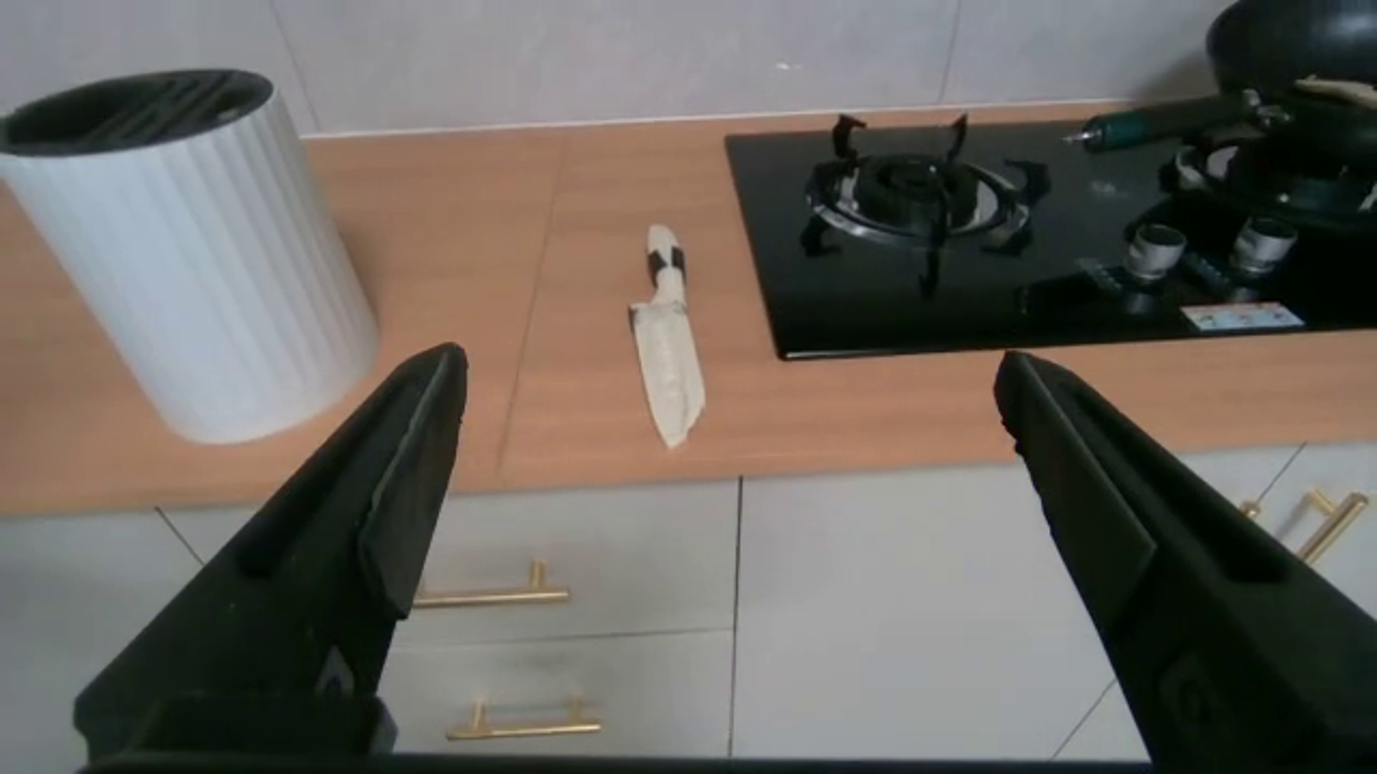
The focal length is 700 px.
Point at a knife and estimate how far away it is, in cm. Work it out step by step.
Position in the image: (670, 353)
Edges: (635, 340), (692, 332)
Span in pixels = √((692 − 635)² + (340 − 332)²) = 58 px
Actual span ≈ 4.4 cm
Distance from the camera = focal length × actual span / span in pixels = 700 × 4.4 / 58 = 53.1 cm
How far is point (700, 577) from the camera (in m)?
0.57
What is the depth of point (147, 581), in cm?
50.5
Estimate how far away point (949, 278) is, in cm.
59.9
